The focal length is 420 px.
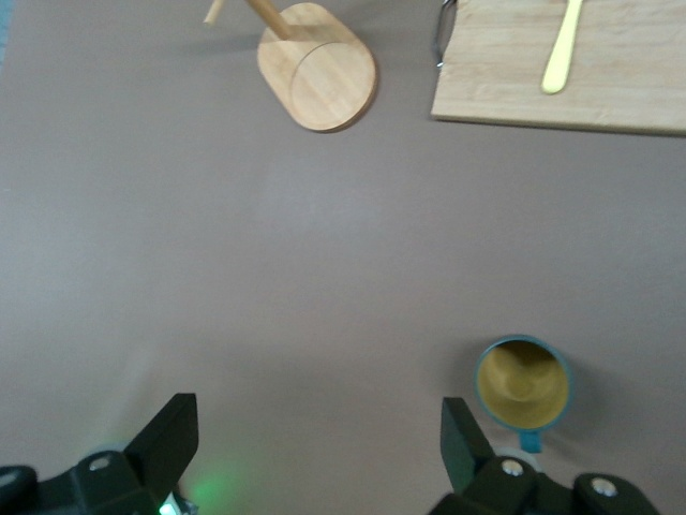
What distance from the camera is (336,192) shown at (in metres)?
0.57

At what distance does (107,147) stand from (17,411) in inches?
20.81

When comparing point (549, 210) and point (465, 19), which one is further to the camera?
point (465, 19)

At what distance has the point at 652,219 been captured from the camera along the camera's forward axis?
1.396 feet

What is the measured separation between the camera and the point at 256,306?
59.9cm

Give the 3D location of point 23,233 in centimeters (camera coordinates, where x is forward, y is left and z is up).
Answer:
(82.8, 65.0, 5.8)

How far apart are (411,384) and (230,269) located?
0.31m

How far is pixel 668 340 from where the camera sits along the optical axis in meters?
0.41

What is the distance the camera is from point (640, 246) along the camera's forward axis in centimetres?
42.7

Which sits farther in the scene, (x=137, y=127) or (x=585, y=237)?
(x=137, y=127)

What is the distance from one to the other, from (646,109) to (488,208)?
7.14 inches

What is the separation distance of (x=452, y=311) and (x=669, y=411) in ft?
0.75

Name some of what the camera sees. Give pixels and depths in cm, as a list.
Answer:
- yellow fork (563, 49): 45.1 cm

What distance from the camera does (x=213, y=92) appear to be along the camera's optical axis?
0.67 m

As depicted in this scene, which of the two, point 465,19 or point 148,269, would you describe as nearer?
point 465,19

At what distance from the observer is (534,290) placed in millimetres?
462

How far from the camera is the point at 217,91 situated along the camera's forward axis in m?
0.67

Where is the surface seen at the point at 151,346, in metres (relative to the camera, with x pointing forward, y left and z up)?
(0.670, 0.315, -0.136)
